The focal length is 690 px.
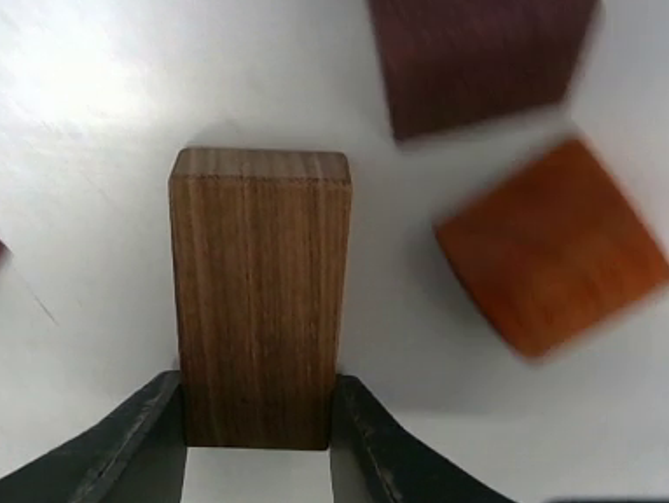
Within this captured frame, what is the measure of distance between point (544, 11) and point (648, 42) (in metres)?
0.030

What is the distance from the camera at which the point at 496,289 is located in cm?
12.1

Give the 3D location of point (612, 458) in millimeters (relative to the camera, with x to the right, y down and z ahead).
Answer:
(65, 48, 160)

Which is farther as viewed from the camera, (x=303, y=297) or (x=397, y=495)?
(x=303, y=297)

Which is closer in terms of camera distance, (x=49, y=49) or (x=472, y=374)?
(x=49, y=49)

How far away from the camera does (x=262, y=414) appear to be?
0.136 m

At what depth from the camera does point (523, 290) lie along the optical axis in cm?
12.0

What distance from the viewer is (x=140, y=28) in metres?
0.114

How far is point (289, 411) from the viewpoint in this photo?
13.6 cm

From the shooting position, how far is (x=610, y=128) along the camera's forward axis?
123 mm

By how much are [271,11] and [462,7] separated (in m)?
0.032

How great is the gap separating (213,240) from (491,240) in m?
0.048

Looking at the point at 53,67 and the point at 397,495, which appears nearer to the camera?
the point at 397,495

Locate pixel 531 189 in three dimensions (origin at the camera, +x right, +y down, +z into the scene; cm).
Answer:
(3.4, -1.0, 12.1)

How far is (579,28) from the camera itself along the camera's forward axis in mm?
97

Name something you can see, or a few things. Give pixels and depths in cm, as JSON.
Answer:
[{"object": "brown wood bar", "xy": [259, 292], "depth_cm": 12.2}, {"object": "reddish-orange block", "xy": [554, 247], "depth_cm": 11.8}]

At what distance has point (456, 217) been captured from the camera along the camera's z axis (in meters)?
0.128

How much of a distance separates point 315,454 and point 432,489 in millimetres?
80
